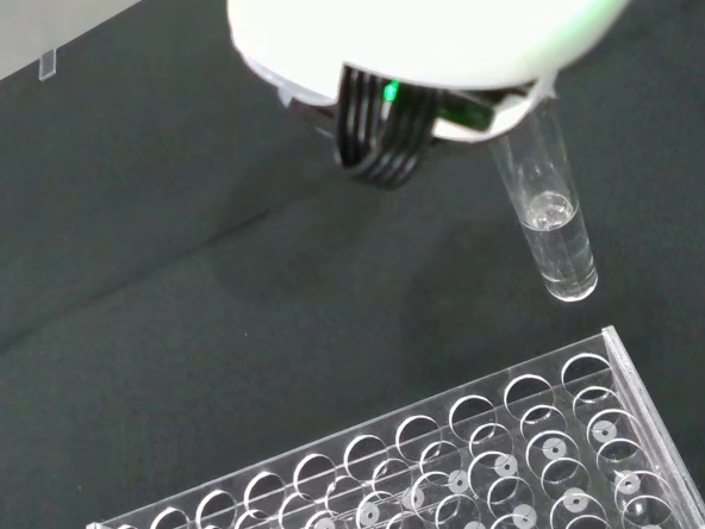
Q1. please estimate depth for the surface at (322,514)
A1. 0.357 metres

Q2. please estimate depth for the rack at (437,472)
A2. 0.350 metres

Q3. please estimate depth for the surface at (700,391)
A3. 0.333 metres

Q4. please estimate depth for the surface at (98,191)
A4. 0.572 metres

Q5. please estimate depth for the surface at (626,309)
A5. 0.364 metres

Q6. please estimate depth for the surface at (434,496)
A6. 0.347 metres

